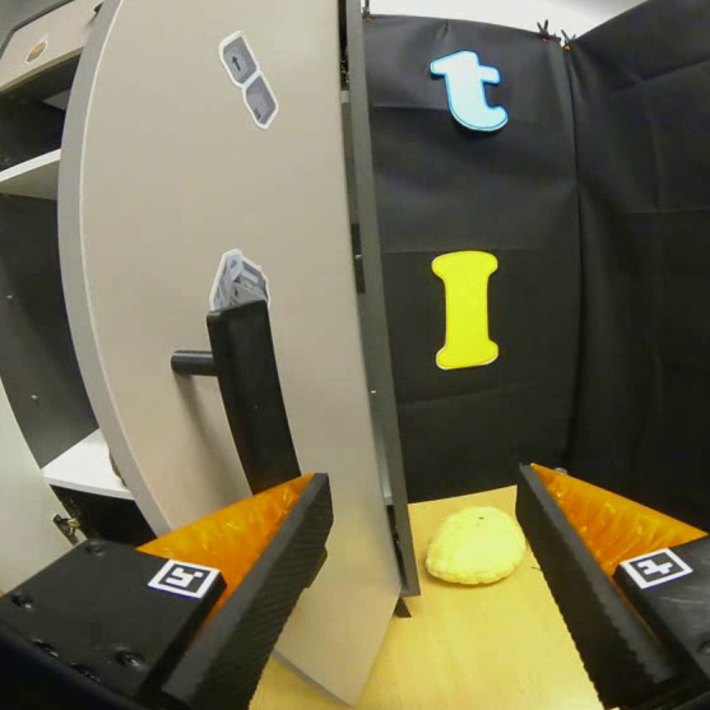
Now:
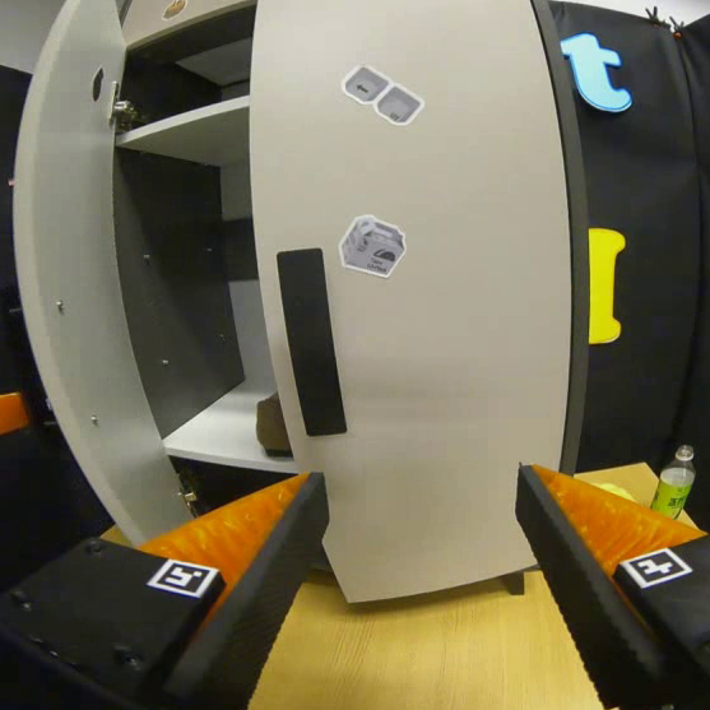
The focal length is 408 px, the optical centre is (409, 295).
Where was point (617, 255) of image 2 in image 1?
[489, 277]
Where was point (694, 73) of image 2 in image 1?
[579, 86]
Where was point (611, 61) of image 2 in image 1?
[489, 79]
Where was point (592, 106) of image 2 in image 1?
[463, 126]
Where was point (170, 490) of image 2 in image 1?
[46, 518]
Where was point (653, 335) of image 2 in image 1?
[534, 355]
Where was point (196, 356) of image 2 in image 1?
[65, 391]
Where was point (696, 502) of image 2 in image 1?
hidden
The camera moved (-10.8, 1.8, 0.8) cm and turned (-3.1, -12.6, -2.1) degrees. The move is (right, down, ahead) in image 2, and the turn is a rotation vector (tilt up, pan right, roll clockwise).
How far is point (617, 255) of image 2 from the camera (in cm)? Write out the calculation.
Same point in image 1: (489, 277)
Lens distortion: too large to triangulate
Depth by eye ≈ 97.7 cm
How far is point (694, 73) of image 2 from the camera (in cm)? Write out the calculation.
Same point in image 1: (579, 86)
Lens distortion: too large to triangulate
Depth by eye ≈ 83.1 cm
